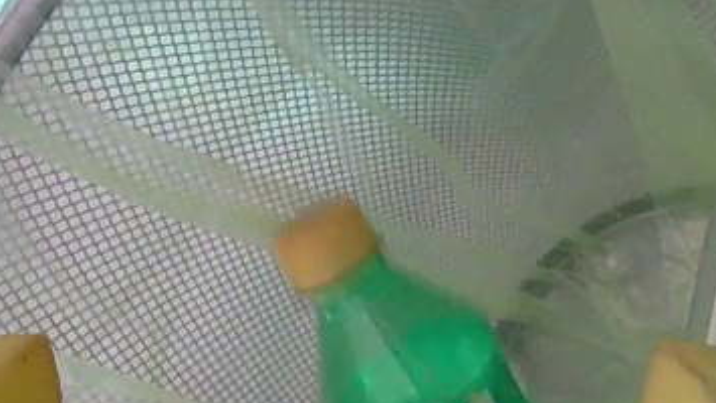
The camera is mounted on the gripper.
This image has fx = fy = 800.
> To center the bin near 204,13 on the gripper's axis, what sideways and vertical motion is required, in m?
0.036 m left; 0.002 m up
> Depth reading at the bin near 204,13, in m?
0.195 m
